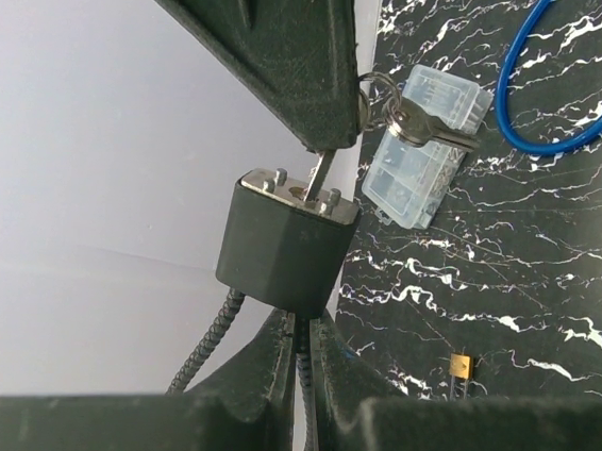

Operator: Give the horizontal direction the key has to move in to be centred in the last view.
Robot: Left
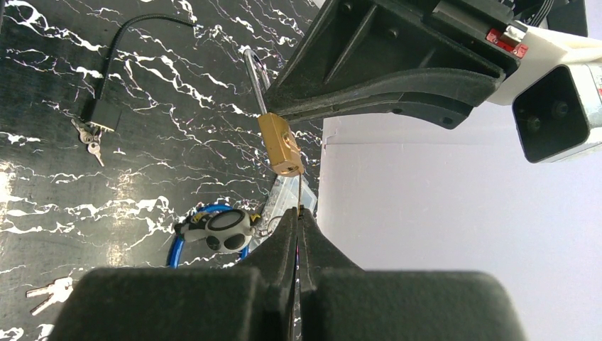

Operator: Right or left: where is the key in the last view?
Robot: Left
